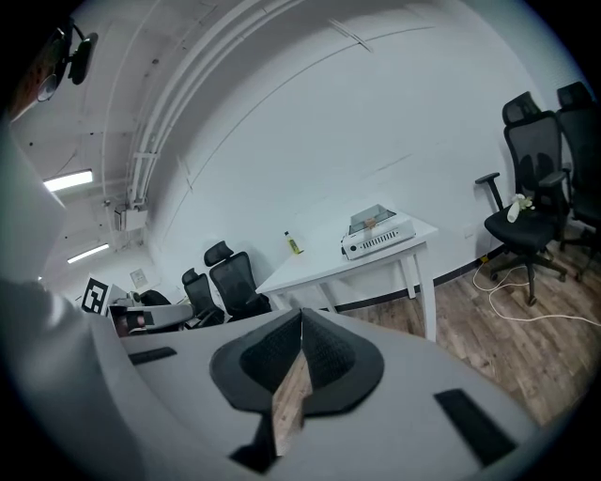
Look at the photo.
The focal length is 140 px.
Find which of the spot at (255, 245) and the spot at (343, 154) lies farther from the camera.
A. the spot at (255, 245)
B. the spot at (343, 154)
A
From where this photo was taken, how far away is the stove seen at (376, 240)?
A. 0.239 meters
B. 0.493 meters
B
How do the spot at (408, 133) and the spot at (241, 191) compare, which is closer to the camera?
A. the spot at (408, 133)
B. the spot at (241, 191)
A
How far back from the lens is the spot at (419, 142)?
A. 0.743 meters
B. 1.440 meters
A
Between the stove seen at (376, 240) and the spot at (408, 133), how far is it?
A. 3.474 meters
B. 1.843 meters
C. 0.978 meters
C
Looking at this photo, what's the depth of the spot at (270, 112)?
A. 0.550 meters
B. 0.160 meters
C. 0.297 meters
D. 1.020 meters
D
depth of the spot at (332, 115)
A. 1.291 meters
B. 1.874 meters
C. 0.889 meters
C
